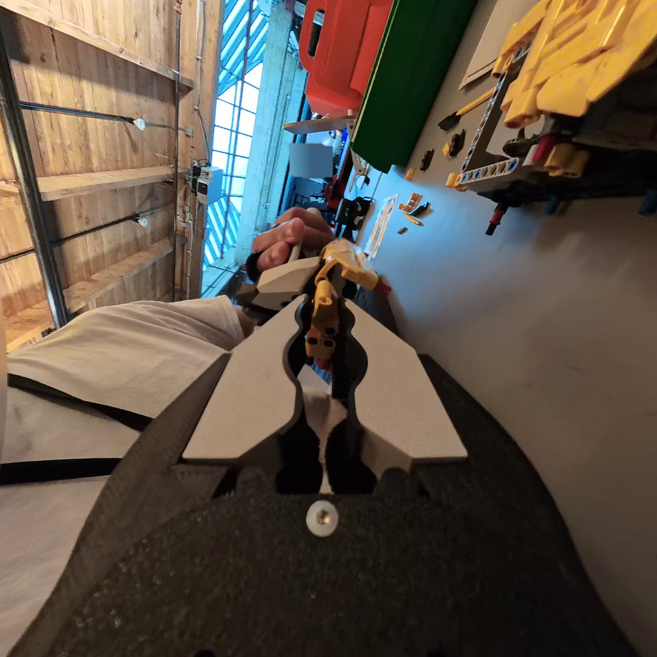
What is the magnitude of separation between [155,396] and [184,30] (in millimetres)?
5804

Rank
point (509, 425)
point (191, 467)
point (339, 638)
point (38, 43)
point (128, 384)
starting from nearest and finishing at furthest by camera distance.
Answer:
point (339, 638) → point (191, 467) → point (509, 425) → point (128, 384) → point (38, 43)

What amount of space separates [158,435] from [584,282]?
17.6 centimetres

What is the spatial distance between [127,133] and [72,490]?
4.859 meters

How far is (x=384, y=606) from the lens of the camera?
0.040m

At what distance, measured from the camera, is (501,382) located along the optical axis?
0.155m

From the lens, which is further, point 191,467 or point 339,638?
point 191,467

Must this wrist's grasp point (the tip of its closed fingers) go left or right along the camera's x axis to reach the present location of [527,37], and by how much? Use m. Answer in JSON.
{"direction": "right", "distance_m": 0.108}

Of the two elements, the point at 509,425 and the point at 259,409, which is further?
the point at 509,425

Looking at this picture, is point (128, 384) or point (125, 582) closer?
point (125, 582)

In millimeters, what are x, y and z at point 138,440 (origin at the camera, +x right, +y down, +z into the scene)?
(-47, 28, 68)

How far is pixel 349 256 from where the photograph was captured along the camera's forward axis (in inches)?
5.97

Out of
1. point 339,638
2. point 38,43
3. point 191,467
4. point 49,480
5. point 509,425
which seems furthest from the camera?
point 38,43

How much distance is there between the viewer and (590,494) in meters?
0.101

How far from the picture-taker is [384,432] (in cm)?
6.9

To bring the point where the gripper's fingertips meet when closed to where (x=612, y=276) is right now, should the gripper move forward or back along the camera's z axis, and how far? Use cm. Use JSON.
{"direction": "back", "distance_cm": 3.6}

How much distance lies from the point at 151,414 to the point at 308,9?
44.41 inches

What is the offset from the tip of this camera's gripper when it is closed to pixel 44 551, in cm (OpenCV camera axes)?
(-19.5, 16.9, 3.8)

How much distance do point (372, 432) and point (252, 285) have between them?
0.166m

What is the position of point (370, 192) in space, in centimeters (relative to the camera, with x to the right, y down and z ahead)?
(11.9, -39.0, 79.1)

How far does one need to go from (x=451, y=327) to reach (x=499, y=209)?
8.6 cm

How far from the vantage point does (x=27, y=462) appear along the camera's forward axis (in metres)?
0.227

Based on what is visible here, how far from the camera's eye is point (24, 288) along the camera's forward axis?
2809 mm

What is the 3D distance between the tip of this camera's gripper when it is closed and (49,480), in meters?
0.278

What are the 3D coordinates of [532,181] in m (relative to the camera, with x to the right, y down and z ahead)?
(0.101, -0.073, 0.137)

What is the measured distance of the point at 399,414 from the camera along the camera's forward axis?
7.3 cm

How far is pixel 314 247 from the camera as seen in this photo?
0.809 feet
